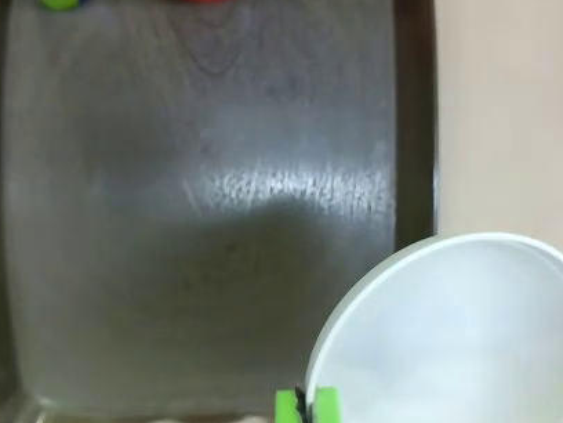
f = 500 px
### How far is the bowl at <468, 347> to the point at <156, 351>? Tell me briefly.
It's about 0.208 m.

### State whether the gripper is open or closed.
Nearly closed, on the bowl's rim.

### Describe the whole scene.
A shiny grey metal basin or tray fills most of the view, with a pale surface to its right. A white bowl is at the lower right, next to bright green gripper tips at the bottom edge. Small bits of green and red objects show at the top edge.

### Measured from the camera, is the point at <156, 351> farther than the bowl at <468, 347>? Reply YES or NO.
YES.

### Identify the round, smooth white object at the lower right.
It is a white bowl.

